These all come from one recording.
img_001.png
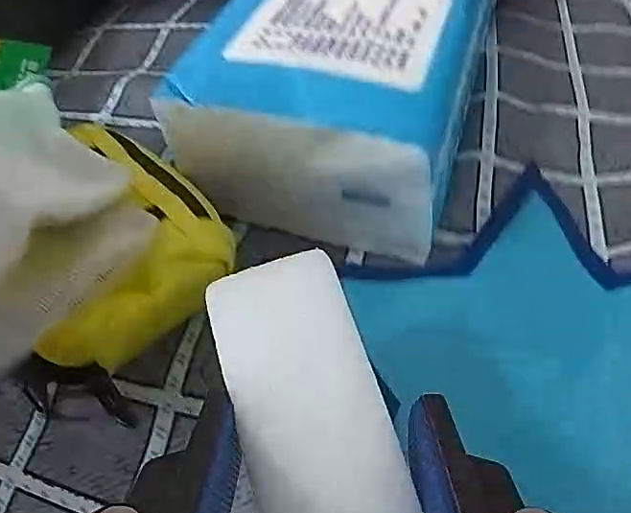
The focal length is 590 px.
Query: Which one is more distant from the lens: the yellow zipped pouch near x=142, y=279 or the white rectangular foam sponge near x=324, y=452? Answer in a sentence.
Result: The yellow zipped pouch is deeper.
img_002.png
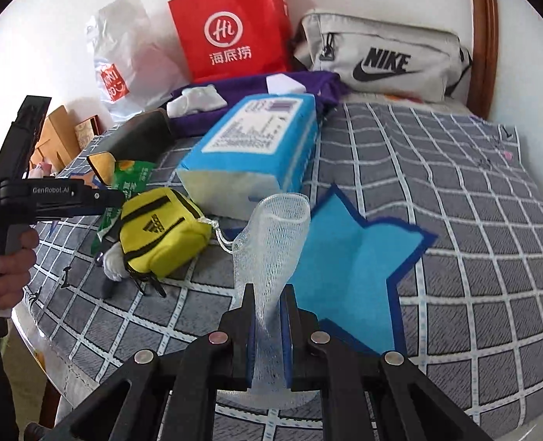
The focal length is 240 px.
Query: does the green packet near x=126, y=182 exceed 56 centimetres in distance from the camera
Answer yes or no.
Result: No.
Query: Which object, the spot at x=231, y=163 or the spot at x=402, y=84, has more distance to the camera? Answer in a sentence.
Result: It's the spot at x=402, y=84.
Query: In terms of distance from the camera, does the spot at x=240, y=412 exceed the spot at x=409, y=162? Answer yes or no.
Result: No.
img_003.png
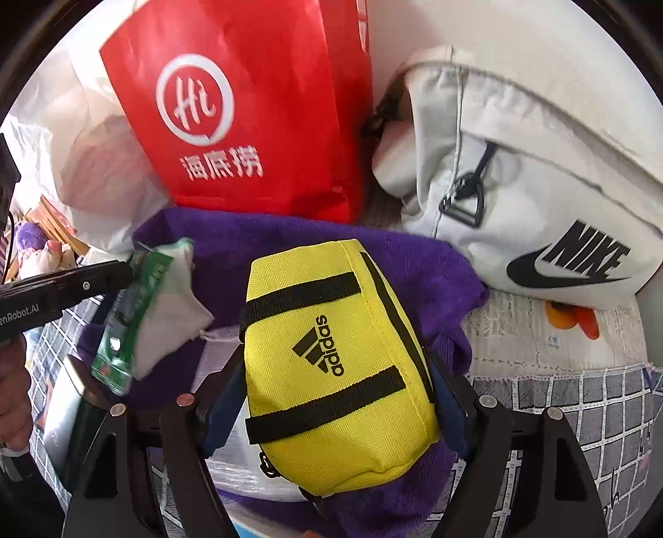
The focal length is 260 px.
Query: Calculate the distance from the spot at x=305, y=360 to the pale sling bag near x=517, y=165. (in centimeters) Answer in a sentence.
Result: It's about 16.5 centimetres.
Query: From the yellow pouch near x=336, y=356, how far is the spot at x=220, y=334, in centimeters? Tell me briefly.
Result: Somewhere around 13.7 centimetres.
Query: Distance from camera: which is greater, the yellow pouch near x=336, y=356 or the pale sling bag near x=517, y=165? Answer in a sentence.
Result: The pale sling bag lies farther out.
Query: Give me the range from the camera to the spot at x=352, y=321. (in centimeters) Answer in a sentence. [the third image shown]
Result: Its depth is about 10.3 centimetres.
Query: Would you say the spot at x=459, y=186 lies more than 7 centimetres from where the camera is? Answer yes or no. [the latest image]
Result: Yes.
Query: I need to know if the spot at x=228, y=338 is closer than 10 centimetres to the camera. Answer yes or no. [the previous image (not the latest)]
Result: Yes.
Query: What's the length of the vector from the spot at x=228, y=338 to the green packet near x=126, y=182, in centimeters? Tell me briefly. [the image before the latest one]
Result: About 24.9 centimetres apart.
